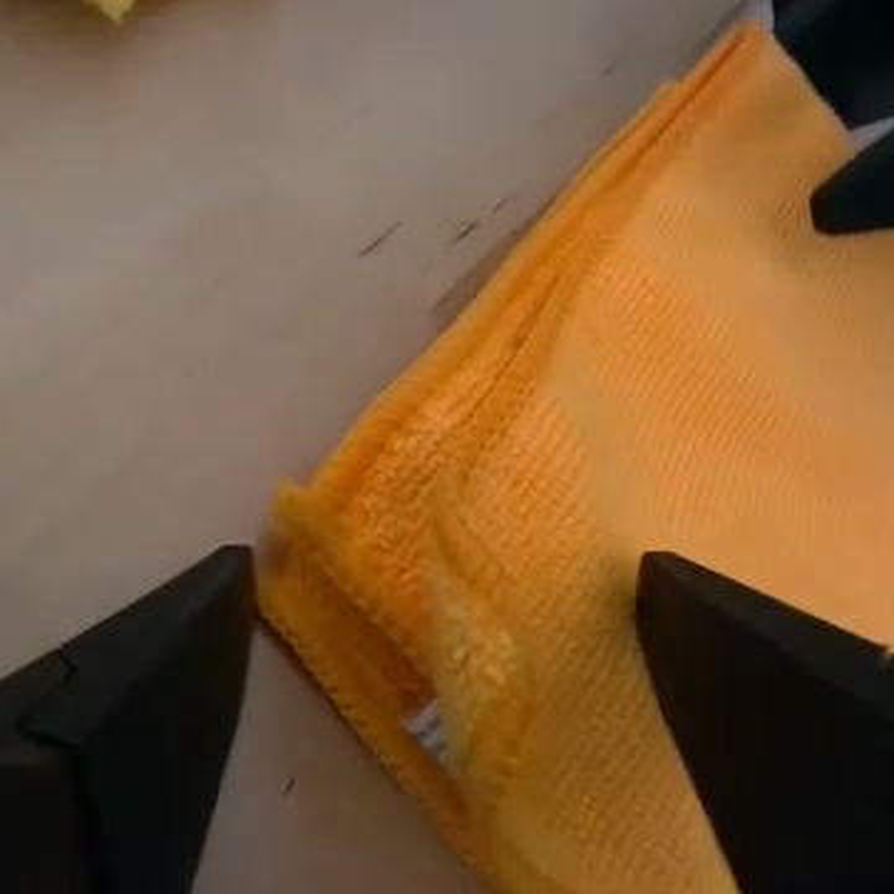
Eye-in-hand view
[request] Does the cloth at <743, 393> appear on the right-hand side relative to the gripper?
[reply] Yep
[request] Estimate the gripper-frame move that brings the fingertips to the white tag.
[reply] 0.5 centimeters to the left, 1.5 centimeters down, 0.8 centimeters back
[request] Determine the axial distance between the fingertips and the cloth at <743, 393>.
[reply] Around 5.1 centimeters
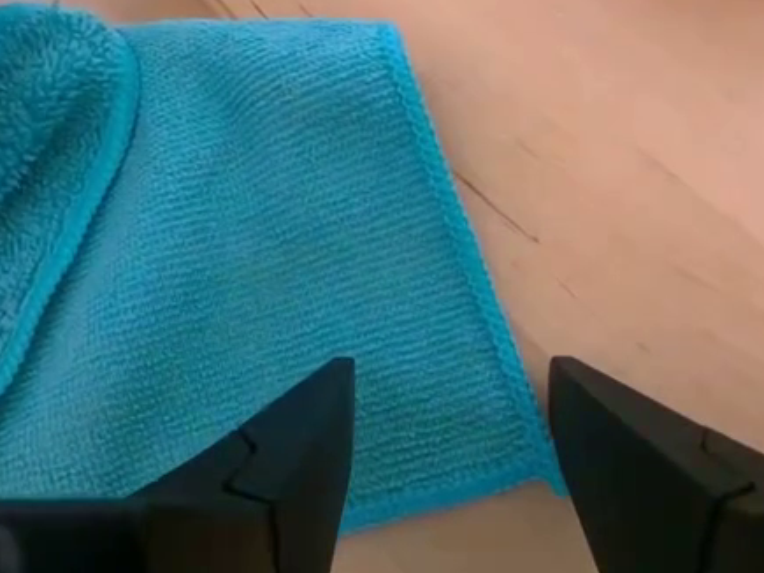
[request] Does the teal towel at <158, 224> appear on the right-hand side relative to the gripper?
[reply] Nope
[request] Determine the axial distance between the fingertips and the teal towel.
[reply] Around 2.6 centimeters
